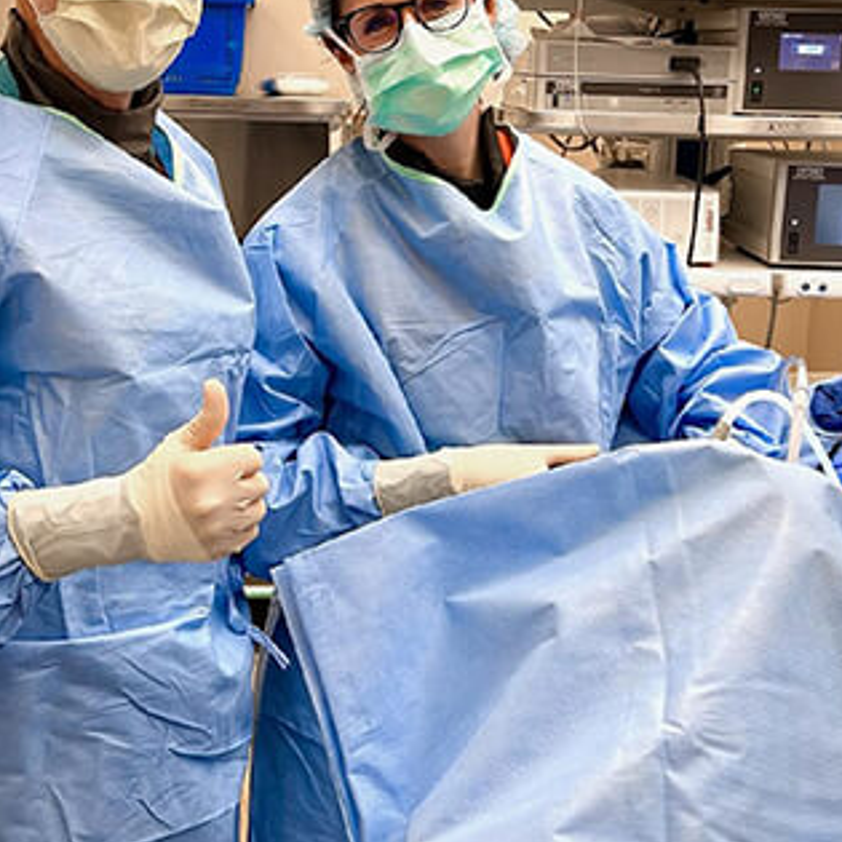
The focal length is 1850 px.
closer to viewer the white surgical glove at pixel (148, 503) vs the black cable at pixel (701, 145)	the white surgical glove
